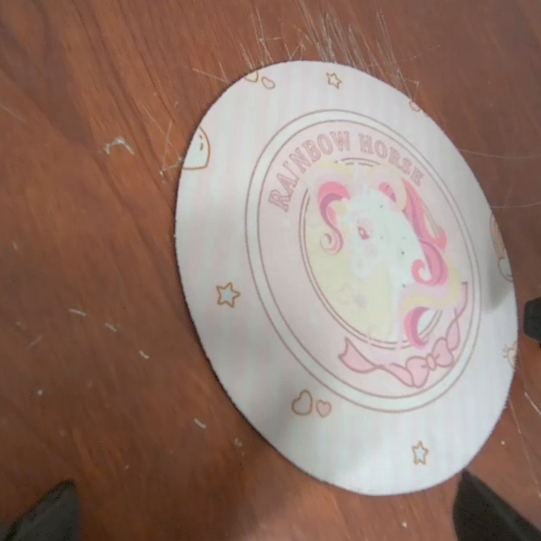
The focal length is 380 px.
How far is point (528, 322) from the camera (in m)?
0.183
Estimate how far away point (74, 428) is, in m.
0.104
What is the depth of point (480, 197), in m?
0.213
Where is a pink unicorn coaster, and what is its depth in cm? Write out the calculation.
Position in the image: (341, 250)
Opposite edges: (269, 66), (423, 488)
Apparent size = √((423 - 269)² + (488 - 66)²) = 449 px
Actual size ≈ 17.4 cm
Depth = focal length · actual size / apparent size = 380 · 17.4 / 449 = 14.7 cm
